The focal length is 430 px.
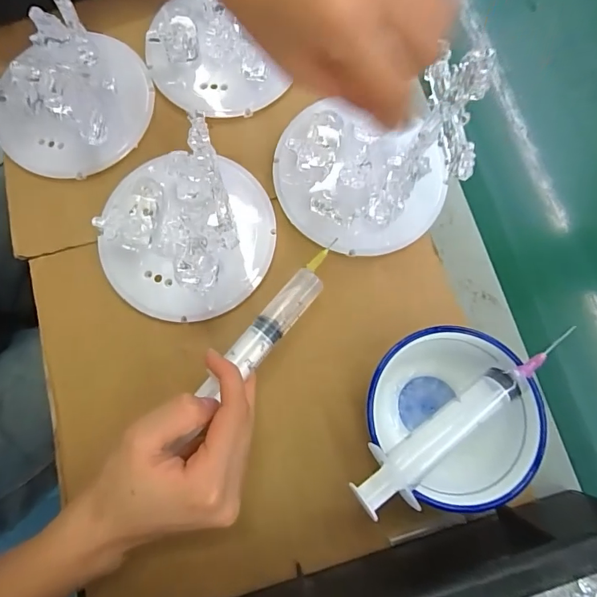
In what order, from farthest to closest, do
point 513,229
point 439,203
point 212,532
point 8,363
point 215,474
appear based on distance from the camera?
1. point 513,229
2. point 8,363
3. point 439,203
4. point 212,532
5. point 215,474

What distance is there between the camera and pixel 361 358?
1.013ft

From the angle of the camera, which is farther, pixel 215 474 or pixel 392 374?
pixel 392 374

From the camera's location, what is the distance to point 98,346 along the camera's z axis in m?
0.309

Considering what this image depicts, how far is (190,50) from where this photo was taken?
32.8 cm

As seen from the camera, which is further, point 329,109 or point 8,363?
point 8,363

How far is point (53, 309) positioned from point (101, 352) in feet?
0.167

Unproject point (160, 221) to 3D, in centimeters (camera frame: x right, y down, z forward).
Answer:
(-10.4, -6.0, 31.0)

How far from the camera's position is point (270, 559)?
0.292 meters

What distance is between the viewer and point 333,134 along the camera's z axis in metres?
0.313

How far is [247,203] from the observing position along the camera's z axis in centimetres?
32.0

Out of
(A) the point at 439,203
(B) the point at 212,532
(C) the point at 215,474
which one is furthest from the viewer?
(A) the point at 439,203

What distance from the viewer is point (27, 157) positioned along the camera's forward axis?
315mm

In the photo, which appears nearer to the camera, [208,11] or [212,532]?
[212,532]

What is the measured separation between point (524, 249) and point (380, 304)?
0.914 metres

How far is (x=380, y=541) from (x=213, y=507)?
133mm

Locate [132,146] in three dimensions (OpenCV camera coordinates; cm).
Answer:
(-13.5, -12.5, 32.4)

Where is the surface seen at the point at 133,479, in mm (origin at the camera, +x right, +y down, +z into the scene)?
(-86, 91, 221)

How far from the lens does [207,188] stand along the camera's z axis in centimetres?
31.6

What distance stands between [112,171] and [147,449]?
21.6 centimetres

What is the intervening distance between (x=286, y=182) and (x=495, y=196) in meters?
0.909

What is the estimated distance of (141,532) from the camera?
23.4 cm

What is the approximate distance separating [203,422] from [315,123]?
22.8cm
